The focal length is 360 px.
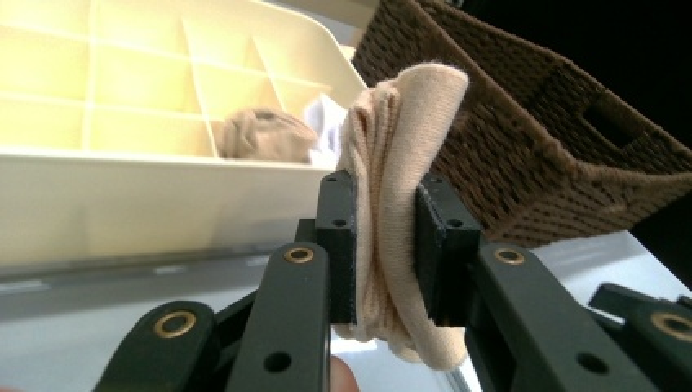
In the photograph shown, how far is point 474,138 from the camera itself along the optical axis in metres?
0.286

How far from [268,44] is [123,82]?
130 millimetres

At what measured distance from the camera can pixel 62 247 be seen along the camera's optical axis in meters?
0.161

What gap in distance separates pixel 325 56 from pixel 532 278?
291 millimetres

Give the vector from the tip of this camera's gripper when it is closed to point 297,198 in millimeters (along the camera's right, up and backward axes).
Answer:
(-36, 1, -83)

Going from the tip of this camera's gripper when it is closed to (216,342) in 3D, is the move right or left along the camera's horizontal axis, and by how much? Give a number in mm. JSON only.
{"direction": "left", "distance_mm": 31}

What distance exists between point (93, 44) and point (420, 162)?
0.226 m

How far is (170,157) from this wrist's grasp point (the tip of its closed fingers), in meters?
0.088

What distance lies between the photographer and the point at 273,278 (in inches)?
2.57

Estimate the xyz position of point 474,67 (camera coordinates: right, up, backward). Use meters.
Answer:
(0.101, 0.100, -0.276)

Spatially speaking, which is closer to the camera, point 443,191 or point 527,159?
point 443,191

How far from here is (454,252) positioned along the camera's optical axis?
0.253ft

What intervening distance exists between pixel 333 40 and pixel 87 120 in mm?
204

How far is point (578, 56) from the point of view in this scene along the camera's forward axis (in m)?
0.772

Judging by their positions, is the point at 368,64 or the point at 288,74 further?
the point at 368,64

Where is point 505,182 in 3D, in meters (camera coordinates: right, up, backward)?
(0.120, 0.010, -0.266)

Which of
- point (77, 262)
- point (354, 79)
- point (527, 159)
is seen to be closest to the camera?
point (77, 262)

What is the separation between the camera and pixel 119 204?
5.98 inches

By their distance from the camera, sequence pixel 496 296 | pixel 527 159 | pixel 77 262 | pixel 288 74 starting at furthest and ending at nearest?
pixel 288 74 > pixel 527 159 > pixel 77 262 > pixel 496 296

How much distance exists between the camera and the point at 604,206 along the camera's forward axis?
1.091 ft

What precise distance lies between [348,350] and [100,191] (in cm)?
14.9

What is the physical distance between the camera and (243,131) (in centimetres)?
19.3

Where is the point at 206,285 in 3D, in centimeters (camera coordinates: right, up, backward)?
(-7.6, -4.9, -19.3)

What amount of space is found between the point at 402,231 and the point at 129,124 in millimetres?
173

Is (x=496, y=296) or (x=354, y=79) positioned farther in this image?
(x=354, y=79)

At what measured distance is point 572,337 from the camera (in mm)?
52

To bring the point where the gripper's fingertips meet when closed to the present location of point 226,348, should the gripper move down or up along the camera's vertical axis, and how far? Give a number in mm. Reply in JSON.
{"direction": "down", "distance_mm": 26}
